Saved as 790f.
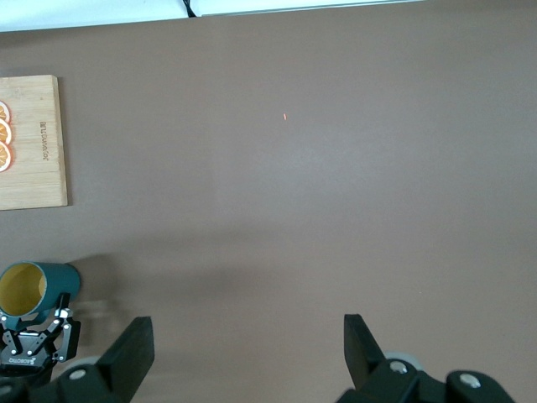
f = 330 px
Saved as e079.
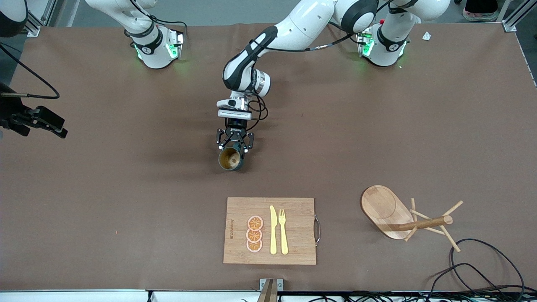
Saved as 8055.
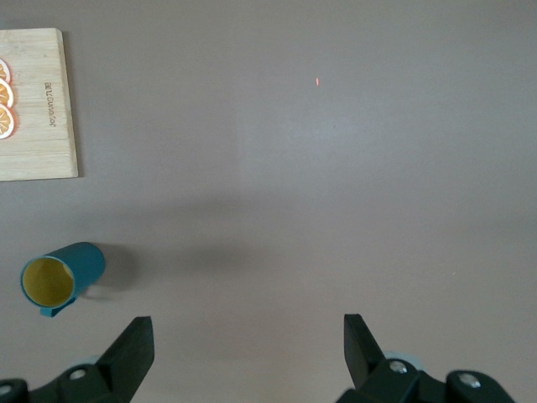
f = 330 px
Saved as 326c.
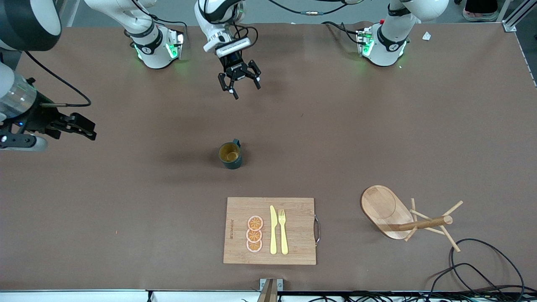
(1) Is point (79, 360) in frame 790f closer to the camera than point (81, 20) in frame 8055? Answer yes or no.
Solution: No
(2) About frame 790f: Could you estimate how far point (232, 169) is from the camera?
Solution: Approximately 0.594m
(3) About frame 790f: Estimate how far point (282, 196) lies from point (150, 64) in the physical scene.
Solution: Approximately 0.340m
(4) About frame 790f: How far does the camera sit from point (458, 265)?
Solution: Approximately 0.598m
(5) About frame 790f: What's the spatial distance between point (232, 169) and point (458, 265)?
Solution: Approximately 0.454m
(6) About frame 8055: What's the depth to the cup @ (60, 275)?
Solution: Approximately 0.548m
